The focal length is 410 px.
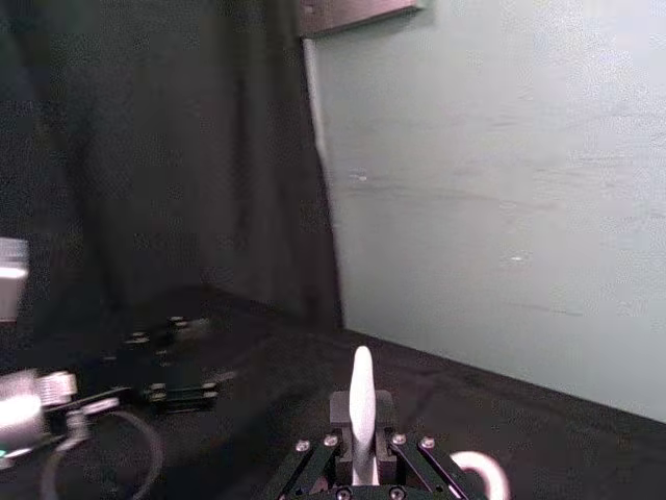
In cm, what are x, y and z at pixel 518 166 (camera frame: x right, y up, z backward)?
(31.4, 14.2, -68.7)

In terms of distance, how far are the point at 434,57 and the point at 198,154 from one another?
480mm

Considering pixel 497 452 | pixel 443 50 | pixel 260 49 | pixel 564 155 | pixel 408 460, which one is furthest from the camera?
pixel 260 49

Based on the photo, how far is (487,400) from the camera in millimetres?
452

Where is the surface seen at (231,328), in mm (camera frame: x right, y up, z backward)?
(-166, -129, -675)

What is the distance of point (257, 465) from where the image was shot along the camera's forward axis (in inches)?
15.98

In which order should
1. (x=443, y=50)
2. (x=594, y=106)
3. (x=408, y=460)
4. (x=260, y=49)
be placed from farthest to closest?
(x=260, y=49)
(x=443, y=50)
(x=594, y=106)
(x=408, y=460)

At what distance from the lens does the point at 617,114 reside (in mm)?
585

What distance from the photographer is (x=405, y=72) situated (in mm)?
756

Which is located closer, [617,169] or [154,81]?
[617,169]

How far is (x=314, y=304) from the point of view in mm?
987

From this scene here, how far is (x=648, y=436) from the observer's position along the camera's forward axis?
0.38m

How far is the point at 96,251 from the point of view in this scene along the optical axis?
0.74 m

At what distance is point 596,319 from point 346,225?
523 millimetres

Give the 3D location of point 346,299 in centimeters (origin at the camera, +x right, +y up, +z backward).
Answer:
(3.5, -12.2, -102.3)

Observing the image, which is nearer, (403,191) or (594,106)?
(594,106)

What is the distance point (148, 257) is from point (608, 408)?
2.536 ft

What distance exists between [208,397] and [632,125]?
656 mm

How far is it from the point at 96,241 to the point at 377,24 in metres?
0.65

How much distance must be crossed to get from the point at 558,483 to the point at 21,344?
79.2 cm

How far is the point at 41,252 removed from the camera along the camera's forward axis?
680mm

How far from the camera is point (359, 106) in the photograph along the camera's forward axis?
83.7cm
